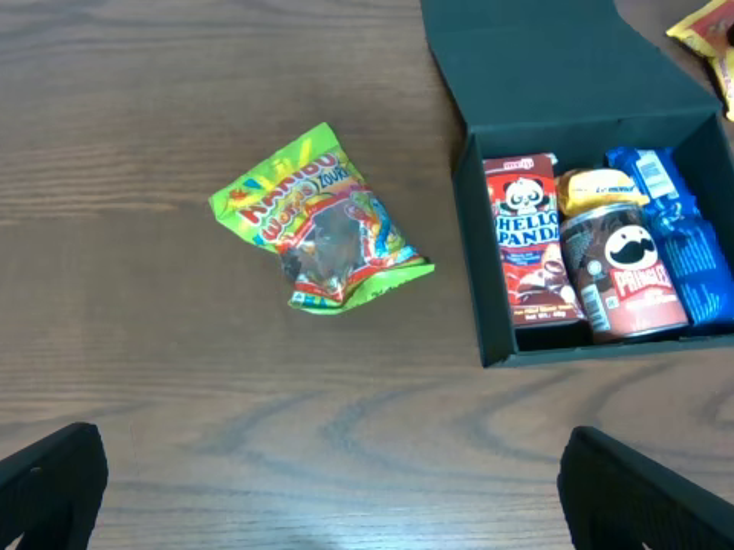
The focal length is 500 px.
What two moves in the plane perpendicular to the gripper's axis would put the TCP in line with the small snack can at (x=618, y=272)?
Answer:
21.7 centimeters right / 8.8 centimeters down.
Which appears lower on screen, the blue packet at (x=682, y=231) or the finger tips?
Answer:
The finger tips.
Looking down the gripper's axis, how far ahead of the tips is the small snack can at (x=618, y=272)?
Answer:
About 26.1 centimeters.
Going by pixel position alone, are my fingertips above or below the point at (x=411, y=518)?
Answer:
Above.
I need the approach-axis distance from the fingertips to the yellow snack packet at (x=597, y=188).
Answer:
About 31.8 centimeters.
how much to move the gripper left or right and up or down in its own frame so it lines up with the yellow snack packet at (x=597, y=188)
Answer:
21.8 centimeters right / 4.0 centimeters down.
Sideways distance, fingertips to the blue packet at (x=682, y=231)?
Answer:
28.2 centimeters right.
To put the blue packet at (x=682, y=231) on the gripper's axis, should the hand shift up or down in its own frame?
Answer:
Down.
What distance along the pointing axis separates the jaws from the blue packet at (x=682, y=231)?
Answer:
About 29.6 centimeters.
